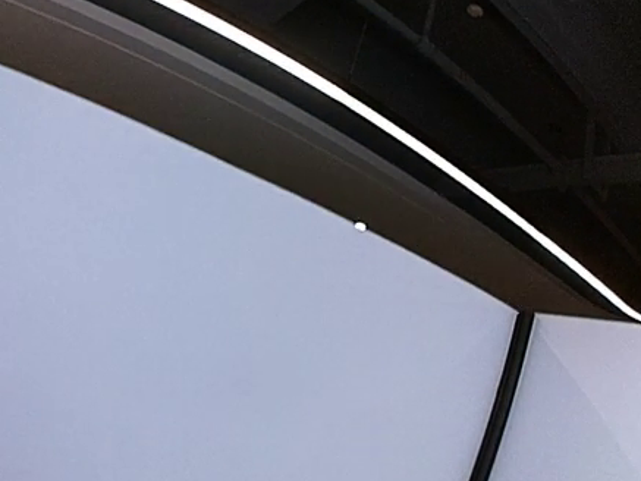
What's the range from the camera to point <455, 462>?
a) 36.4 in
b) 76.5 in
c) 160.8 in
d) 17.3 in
a) 36.4 in
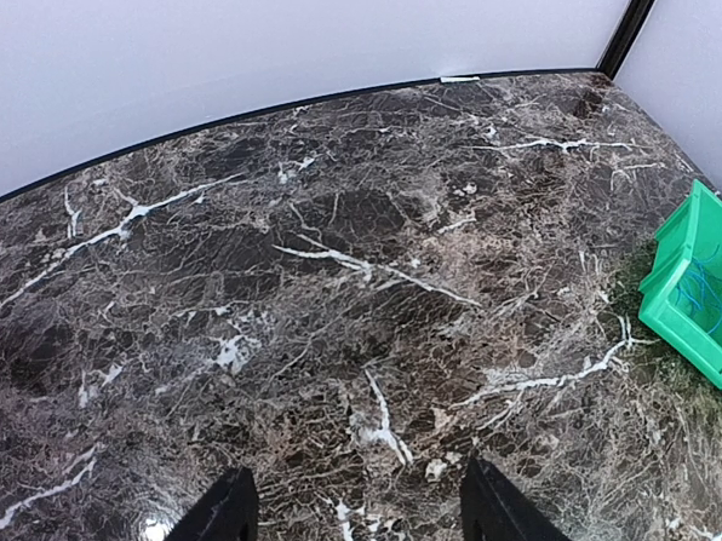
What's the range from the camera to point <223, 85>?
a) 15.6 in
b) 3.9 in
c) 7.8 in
a) 15.6 in
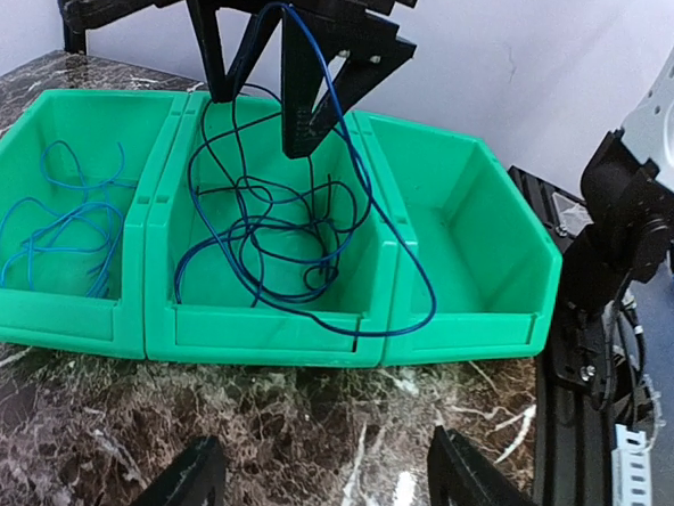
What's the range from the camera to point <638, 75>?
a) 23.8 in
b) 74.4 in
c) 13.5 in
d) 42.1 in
c) 13.5 in
